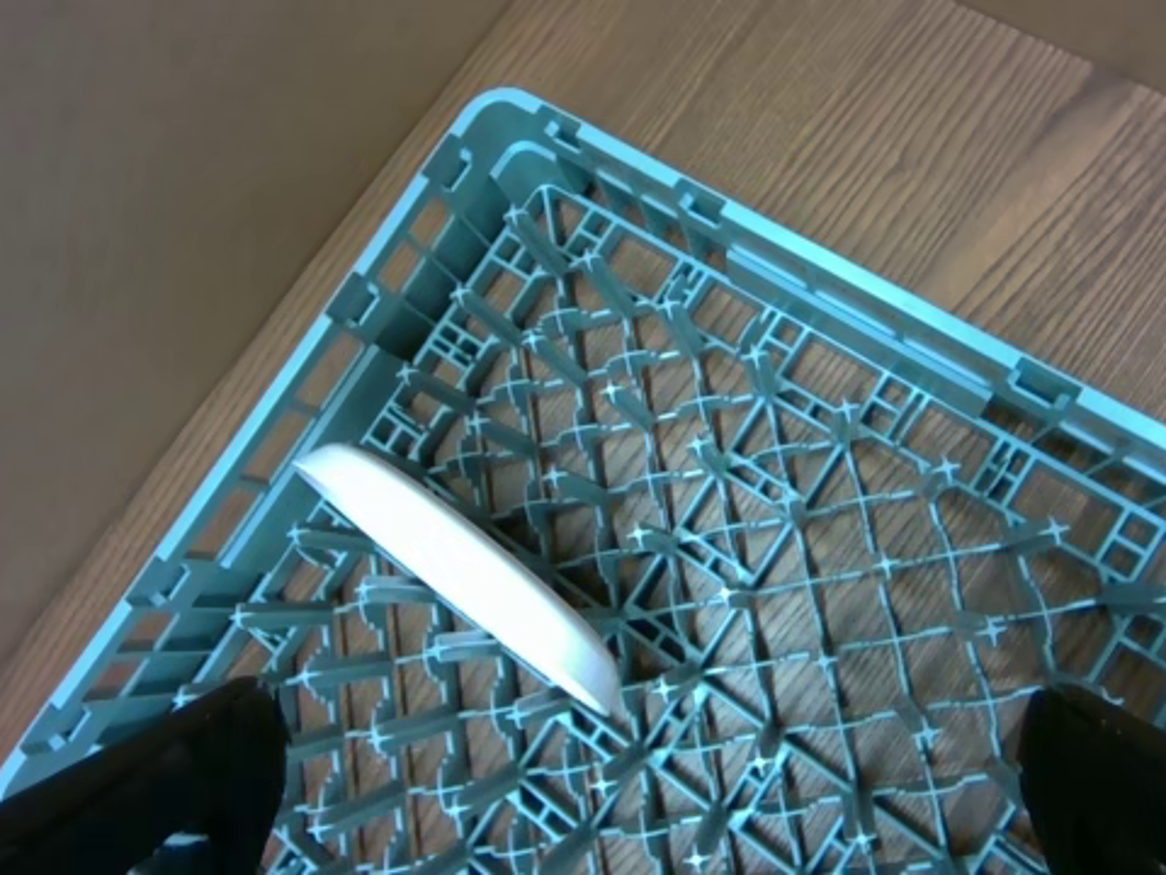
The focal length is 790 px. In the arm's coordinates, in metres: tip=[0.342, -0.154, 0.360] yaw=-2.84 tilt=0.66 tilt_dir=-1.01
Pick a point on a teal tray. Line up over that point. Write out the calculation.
Teal tray: pixel (870, 533)
Where the gripper would land: (775, 626)
Error right in the image ≈ 0.054 m
Error up in the image ≈ 0.051 m
Image right, in the arm's axes = (cos(yaw), sin(yaw)) = (cos(-2.84), sin(-2.84)) = (-0.955, -0.297)
Image up, in the arm's axes = (-sin(yaw), cos(yaw)) = (0.297, -0.955)
Move = error right × image right + error up × image up = 0.054 × (-0.955, -0.297) + 0.051 × (0.297, -0.955) = (-0.036, -0.065) m
New position = tip + move = (0.342, -0.154) + (-0.036, -0.065) = (0.306, -0.219) m
Length of the move = √((-0.036)² + (-0.065)²) = 0.074 m
Lined up already (within 0.02 m)? 0.074 ≥ 0.02, so no
